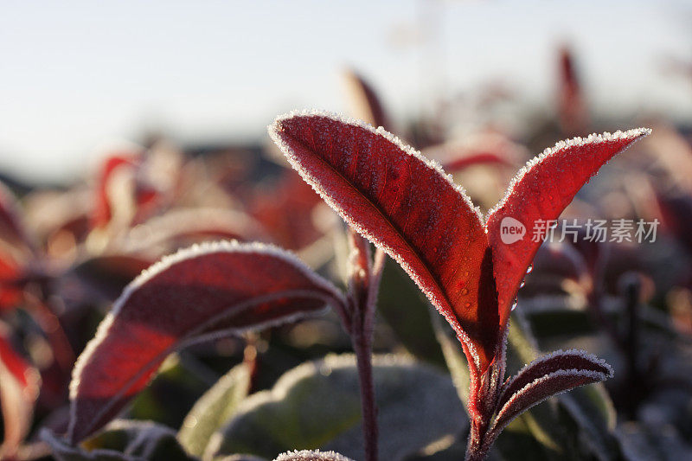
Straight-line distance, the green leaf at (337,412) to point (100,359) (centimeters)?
Roughly 5.9 centimeters.
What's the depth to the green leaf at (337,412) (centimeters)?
Roughly 22.3 centimeters.
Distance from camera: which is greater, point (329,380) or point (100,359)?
Point (329,380).
